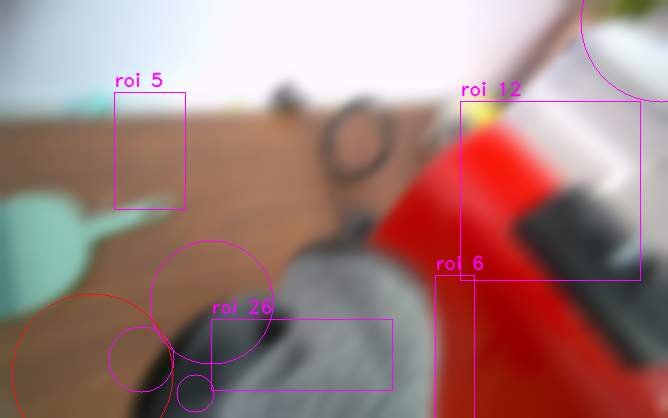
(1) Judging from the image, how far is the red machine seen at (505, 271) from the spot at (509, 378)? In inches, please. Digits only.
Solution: 2.4
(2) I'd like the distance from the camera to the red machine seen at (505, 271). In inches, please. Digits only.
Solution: 4.8
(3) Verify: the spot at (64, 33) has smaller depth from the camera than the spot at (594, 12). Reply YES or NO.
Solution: YES
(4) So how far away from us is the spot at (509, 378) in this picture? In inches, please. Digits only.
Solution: 5.3
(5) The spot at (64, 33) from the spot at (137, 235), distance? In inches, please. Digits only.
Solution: 9.5
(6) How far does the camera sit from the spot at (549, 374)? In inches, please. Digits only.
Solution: 4.7
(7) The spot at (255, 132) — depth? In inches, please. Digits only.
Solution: 14.6
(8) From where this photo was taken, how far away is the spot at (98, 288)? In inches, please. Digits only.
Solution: 9.1
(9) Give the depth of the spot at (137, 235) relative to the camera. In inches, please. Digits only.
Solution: 10.3
